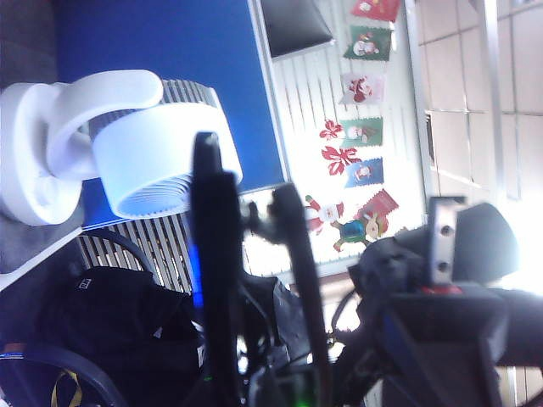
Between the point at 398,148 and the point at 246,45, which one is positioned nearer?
the point at 246,45

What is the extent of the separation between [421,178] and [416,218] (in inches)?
9.04

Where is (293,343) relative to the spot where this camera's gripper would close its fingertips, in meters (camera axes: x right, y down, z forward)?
(0.053, 0.385, 1.076)

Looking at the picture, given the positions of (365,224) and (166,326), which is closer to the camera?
(166,326)

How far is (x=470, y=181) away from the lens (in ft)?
8.79

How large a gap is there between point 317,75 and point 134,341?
5.056 ft

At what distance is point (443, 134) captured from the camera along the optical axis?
9.006ft

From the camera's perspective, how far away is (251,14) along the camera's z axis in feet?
2.39

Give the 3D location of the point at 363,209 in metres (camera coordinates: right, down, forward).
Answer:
(0.475, 0.024, 2.157)

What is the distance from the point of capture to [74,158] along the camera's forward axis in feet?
1.85

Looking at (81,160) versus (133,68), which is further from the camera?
(133,68)

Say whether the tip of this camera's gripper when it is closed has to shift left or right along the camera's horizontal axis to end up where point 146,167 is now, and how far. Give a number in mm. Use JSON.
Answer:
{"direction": "left", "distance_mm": 159}

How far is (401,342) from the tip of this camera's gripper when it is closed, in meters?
0.13

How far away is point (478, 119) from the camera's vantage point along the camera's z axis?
2459 millimetres

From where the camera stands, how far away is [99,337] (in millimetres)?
1061

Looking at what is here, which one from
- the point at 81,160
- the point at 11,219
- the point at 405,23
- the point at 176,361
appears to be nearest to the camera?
the point at 11,219

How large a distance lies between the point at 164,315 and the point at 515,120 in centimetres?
236.0

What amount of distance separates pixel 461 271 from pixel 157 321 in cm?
101.0

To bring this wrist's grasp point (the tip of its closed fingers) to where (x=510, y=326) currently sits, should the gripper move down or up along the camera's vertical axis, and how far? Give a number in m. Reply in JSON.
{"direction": "down", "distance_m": 0.032}

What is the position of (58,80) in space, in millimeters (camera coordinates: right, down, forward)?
(-399, -225, 703)

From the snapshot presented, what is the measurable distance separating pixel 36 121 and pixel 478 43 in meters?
2.47

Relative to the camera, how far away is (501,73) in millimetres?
2386

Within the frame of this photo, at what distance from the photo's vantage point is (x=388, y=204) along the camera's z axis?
7.123 feet

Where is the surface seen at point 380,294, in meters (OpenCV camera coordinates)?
(0.065, 0.058, 0.247)

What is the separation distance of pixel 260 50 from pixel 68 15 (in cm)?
34.6

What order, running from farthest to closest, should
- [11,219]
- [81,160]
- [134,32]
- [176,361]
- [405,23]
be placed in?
[405,23], [176,361], [134,32], [81,160], [11,219]

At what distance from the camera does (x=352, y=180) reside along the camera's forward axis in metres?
2.13
